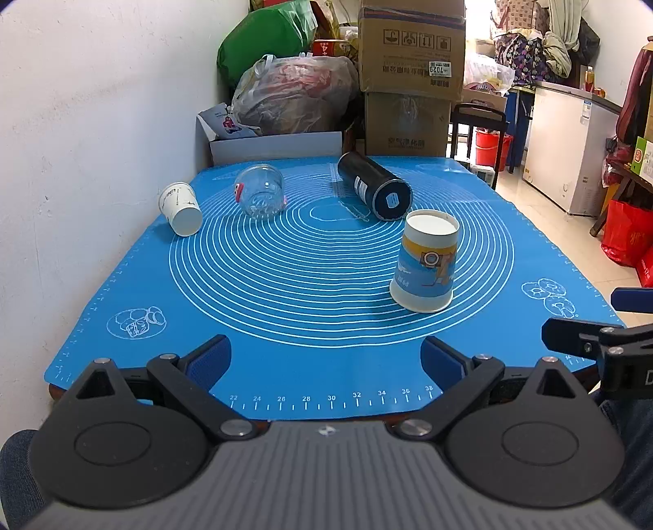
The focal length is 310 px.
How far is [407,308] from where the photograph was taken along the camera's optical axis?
0.982 ft

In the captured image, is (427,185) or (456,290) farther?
(427,185)

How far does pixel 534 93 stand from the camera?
5.286ft

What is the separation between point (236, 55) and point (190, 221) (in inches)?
26.58

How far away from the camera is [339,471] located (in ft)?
0.156

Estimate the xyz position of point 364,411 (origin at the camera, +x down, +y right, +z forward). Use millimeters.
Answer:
(108, 27, 210)

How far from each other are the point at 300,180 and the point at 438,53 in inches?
18.39

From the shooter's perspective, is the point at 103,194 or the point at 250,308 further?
the point at 103,194

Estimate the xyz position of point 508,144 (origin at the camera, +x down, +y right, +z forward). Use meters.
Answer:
(-0.999, 1.456, 2.016)

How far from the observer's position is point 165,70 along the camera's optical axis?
1.619ft

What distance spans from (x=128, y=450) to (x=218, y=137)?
872mm

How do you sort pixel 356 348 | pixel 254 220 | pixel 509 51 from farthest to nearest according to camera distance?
pixel 509 51
pixel 254 220
pixel 356 348

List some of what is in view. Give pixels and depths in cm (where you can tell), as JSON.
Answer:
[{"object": "clear glass jar", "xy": [261, 197]}, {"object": "printed paper cup", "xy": [427, 263], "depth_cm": 26.8}, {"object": "white wall", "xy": [82, 142], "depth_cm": 30.1}, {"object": "small white paper cup", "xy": [180, 208], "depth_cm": 41.0}, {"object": "blue mat", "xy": [309, 342], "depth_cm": 27.0}, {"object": "black cylinder", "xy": [375, 190], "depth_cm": 42.5}]

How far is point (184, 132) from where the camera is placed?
631 mm

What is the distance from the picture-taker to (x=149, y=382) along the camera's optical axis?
0.269 feet

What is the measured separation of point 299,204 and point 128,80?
40.5cm

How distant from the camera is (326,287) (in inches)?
13.13

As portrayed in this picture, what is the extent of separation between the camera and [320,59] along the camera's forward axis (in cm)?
74.2
